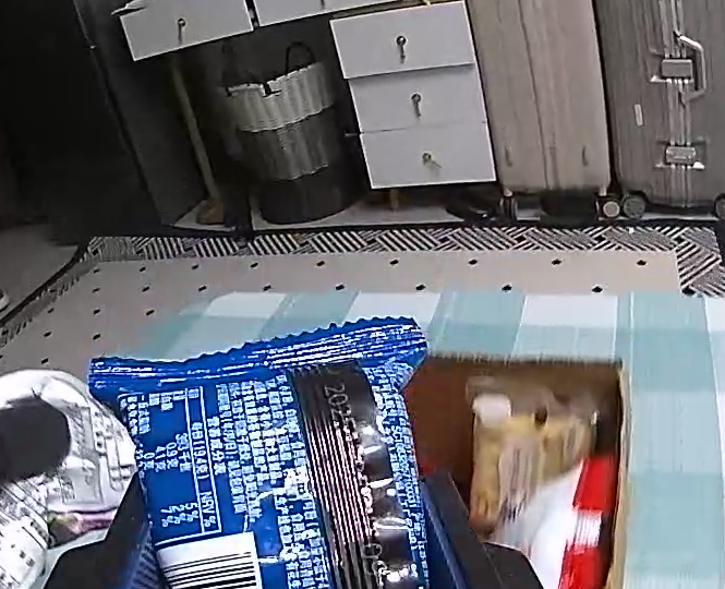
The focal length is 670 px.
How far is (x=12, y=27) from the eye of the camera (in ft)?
6.732

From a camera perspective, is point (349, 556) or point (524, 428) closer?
point (349, 556)

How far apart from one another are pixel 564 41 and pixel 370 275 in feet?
2.633

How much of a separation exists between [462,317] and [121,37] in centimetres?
195.5

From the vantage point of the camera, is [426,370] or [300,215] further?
[300,215]

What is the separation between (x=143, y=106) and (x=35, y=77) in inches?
17.71

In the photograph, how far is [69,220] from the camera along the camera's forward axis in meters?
2.513

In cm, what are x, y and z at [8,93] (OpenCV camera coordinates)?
(-135.1, -80.2, 225.0)

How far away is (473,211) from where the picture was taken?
1968 millimetres

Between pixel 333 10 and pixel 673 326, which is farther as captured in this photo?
pixel 333 10

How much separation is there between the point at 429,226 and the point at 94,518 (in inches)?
71.17

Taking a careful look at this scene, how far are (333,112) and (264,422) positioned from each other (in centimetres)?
203.9

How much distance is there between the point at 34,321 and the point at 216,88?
97.1 cm

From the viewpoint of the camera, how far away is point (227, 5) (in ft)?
5.903

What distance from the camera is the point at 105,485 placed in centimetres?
19.0

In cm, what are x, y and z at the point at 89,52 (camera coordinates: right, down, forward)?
(-88.8, -81.9, 199.6)

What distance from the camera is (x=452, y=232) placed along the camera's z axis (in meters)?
1.888

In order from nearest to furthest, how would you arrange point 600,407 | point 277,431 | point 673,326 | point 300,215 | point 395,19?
point 277,431 < point 600,407 < point 673,326 < point 395,19 < point 300,215

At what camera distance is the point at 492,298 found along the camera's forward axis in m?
0.604

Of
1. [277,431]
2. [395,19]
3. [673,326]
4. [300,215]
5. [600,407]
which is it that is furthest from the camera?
[300,215]

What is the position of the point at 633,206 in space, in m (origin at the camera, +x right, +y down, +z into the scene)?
(0.751, -0.243, 1.727)

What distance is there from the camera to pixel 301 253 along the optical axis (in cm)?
196.6

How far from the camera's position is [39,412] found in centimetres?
18.0
